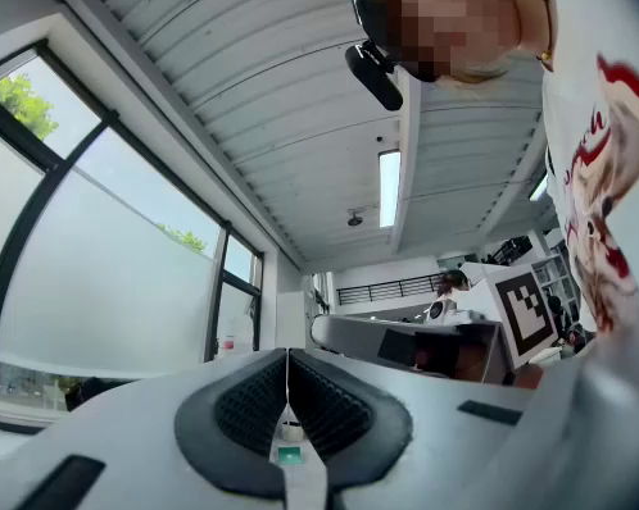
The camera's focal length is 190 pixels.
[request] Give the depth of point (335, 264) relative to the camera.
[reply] Roughly 4087 millimetres.
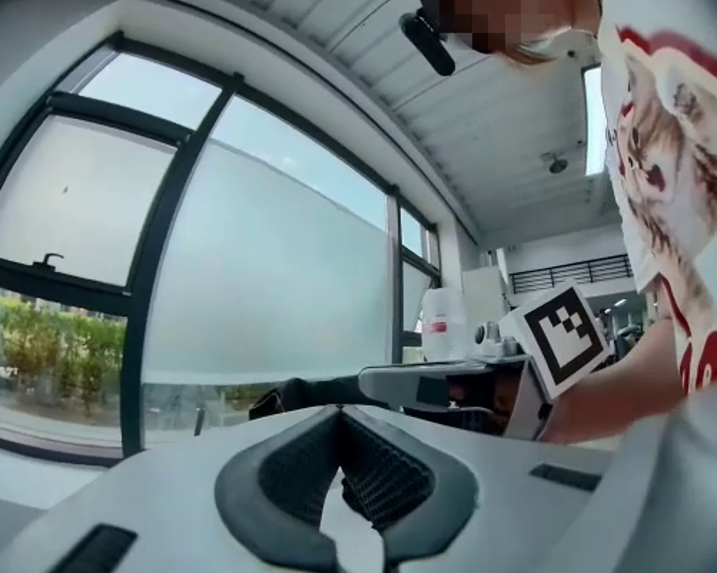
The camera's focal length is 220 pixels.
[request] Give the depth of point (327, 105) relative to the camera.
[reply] Roughly 1331 millimetres.
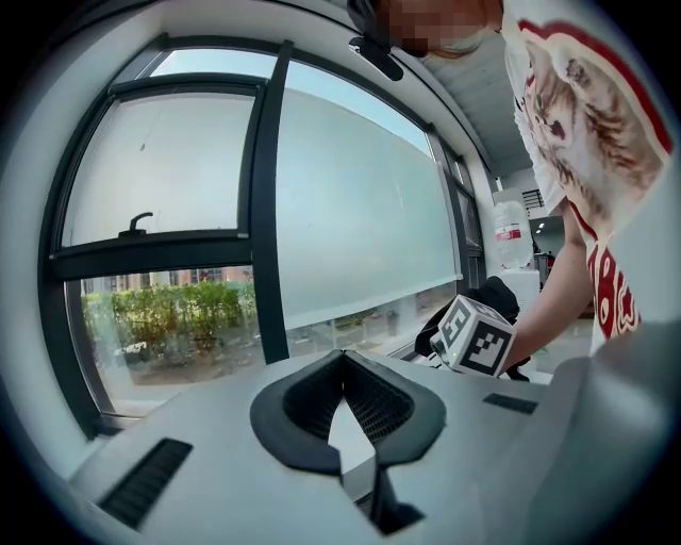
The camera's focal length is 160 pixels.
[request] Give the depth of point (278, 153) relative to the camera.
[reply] Roughly 594 millimetres.
